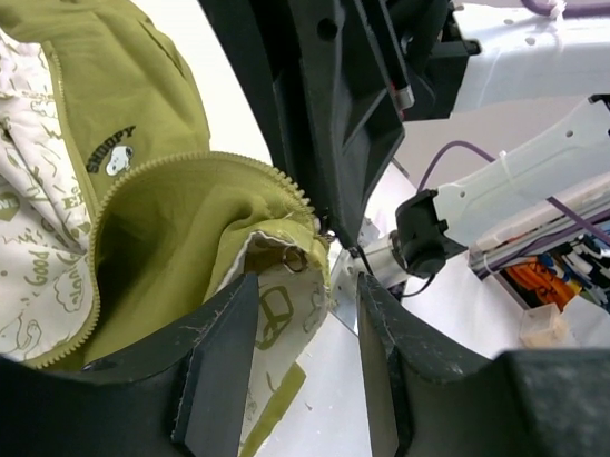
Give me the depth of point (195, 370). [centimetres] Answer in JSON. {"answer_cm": 8.4}
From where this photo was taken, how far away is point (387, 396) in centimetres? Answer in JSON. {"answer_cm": 8.4}
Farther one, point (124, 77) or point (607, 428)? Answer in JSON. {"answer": "point (124, 77)"}
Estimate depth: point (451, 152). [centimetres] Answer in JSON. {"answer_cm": 78.6}
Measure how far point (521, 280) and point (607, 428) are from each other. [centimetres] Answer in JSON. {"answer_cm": 103.5}
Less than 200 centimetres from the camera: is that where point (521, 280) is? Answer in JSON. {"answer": true}
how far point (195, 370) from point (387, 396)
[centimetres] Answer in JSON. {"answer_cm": 3.8}
